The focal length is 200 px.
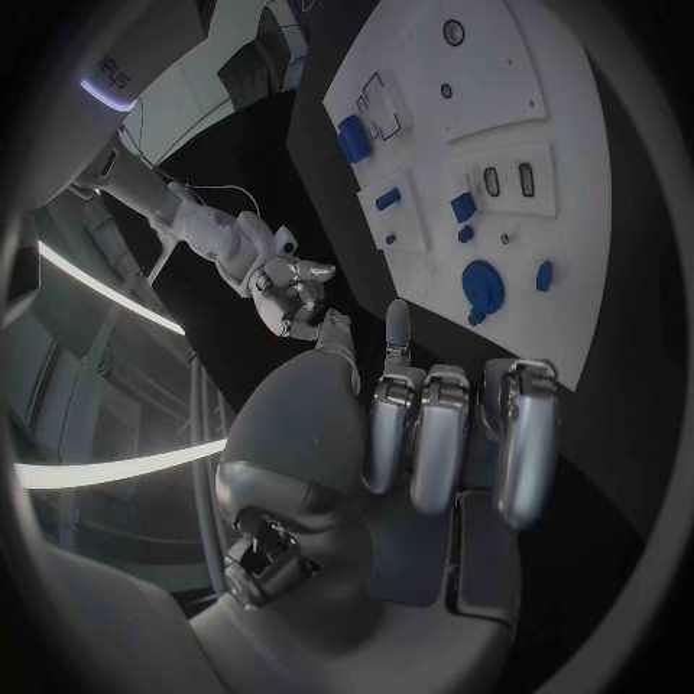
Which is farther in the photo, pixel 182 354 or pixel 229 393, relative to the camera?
pixel 182 354

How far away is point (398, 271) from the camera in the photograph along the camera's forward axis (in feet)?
1.27

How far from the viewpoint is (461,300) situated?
25.9 centimetres

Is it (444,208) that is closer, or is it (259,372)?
(444,208)

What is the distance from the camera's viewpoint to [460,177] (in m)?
0.15

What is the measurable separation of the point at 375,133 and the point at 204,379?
3219mm

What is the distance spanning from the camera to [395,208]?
0.879 ft

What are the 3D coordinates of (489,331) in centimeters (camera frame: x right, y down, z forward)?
(20.0, -1.7, 23.3)

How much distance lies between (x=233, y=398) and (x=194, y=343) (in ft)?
1.55

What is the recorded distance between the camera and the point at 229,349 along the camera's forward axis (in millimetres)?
1323

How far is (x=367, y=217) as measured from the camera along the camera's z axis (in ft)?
1.15

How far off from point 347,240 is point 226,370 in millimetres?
1296

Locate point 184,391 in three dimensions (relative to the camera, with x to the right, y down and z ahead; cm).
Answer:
(-260.2, 56.1, 240.6)

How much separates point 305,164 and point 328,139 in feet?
0.69

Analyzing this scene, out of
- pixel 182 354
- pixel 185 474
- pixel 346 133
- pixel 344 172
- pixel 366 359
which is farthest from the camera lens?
pixel 182 354

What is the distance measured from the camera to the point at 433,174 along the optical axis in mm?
185

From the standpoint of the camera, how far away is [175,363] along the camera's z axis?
93.69 inches

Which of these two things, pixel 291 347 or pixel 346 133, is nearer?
pixel 346 133

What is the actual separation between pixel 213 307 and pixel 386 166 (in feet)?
4.77

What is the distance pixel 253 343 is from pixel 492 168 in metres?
1.49

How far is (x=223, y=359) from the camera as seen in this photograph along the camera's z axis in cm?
132.3

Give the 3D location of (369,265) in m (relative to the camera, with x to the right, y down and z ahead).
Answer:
(0.057, -0.180, 0.515)

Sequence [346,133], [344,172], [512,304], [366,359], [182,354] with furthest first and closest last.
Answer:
1. [182,354]
2. [366,359]
3. [344,172]
4. [346,133]
5. [512,304]
